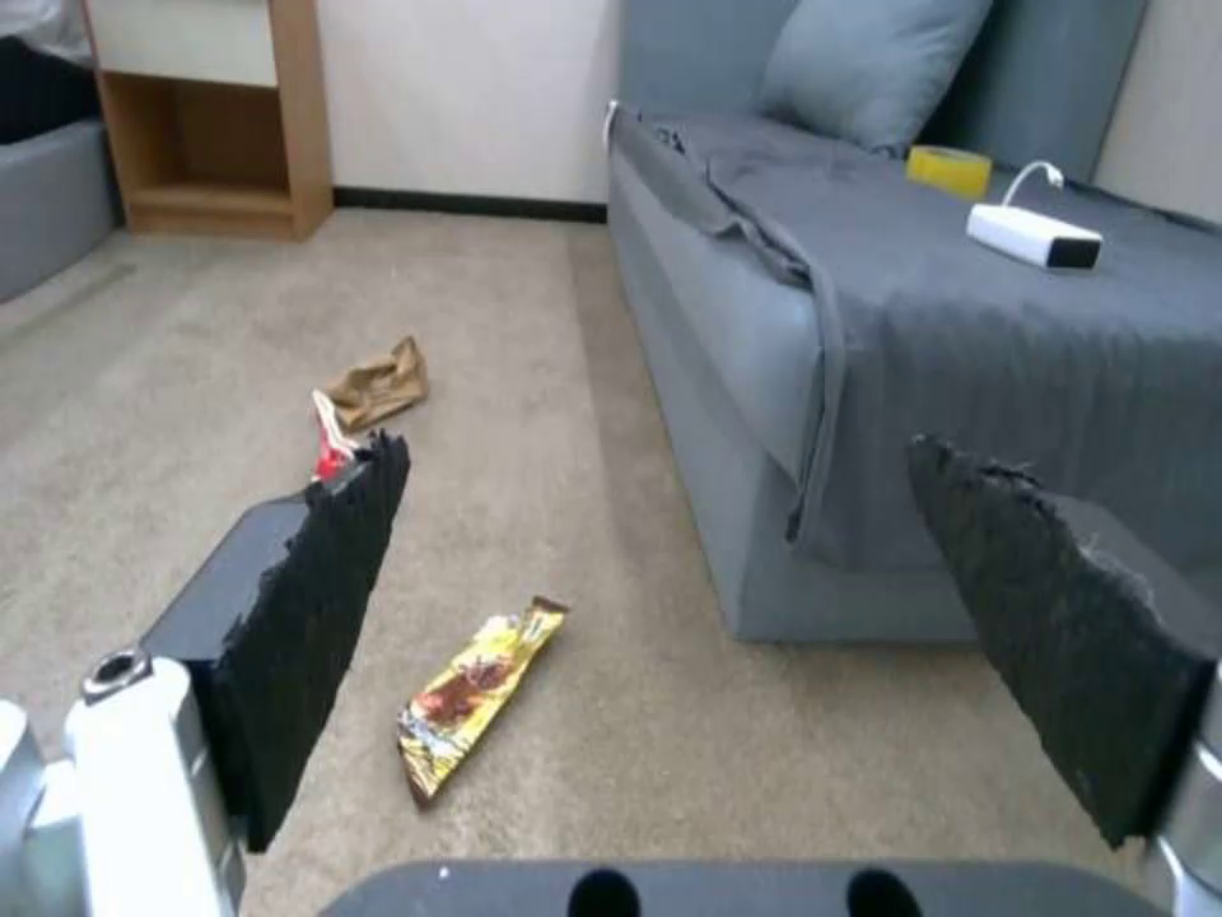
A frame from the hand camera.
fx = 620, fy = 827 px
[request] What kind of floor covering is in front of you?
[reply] Beige carpet
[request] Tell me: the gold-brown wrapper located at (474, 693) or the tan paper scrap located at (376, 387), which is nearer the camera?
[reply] the gold-brown wrapper
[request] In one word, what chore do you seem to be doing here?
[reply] Cleaning
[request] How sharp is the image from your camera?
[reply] Slightly soft and blurry
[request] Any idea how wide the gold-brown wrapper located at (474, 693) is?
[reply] 7.0cm
